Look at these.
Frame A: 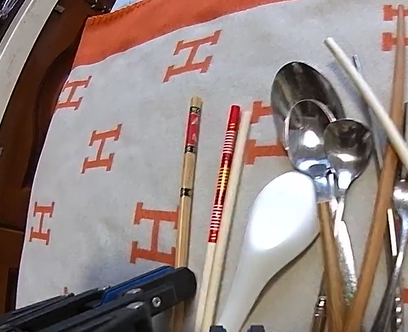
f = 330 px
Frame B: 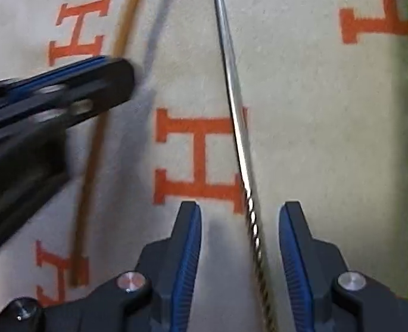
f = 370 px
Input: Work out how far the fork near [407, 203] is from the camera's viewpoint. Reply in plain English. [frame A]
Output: It's about 13.1 centimetres away.
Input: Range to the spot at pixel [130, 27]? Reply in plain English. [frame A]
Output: Roughly 33.6 centimetres.
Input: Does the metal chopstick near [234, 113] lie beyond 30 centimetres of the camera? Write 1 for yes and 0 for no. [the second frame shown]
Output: 0
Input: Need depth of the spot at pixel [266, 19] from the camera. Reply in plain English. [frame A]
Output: Maybe 23.0 centimetres.
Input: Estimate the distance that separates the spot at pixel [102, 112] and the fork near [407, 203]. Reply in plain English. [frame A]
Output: 26.5 centimetres or so.
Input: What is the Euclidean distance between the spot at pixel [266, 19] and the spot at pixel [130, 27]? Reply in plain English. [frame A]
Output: roughly 16.8 centimetres
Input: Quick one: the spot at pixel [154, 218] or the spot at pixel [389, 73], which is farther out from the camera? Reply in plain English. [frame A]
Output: The spot at pixel [154, 218].
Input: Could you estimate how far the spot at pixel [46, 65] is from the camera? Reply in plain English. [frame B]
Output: Around 20.2 centimetres.
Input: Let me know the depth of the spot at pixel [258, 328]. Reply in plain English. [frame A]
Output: The spot at pixel [258, 328] sits about 10.6 centimetres away.
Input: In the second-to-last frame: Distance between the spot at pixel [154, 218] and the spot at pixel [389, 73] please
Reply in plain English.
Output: I'd say 17.3 centimetres.
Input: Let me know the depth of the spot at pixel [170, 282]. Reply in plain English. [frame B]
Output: Looks like 8.6 centimetres.
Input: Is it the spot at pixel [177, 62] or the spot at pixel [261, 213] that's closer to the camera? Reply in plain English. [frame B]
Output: The spot at pixel [261, 213] is nearer.
